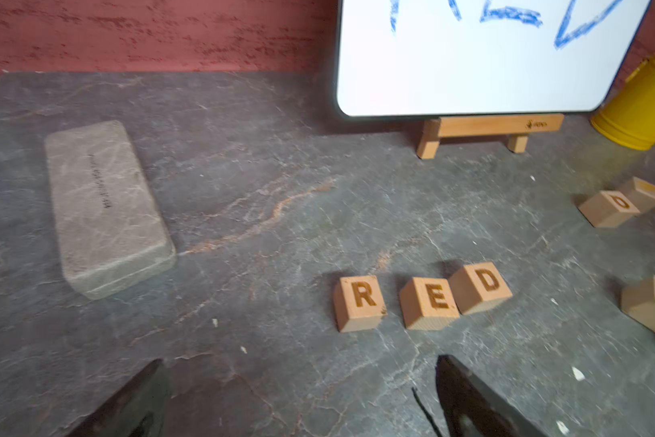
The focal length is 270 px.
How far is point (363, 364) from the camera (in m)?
0.200
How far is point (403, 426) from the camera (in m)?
0.181
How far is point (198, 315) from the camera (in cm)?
20.5
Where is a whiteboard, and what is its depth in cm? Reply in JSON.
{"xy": [462, 69], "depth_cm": 30.7}
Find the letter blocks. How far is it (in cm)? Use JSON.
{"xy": [427, 316], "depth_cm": 19.8}
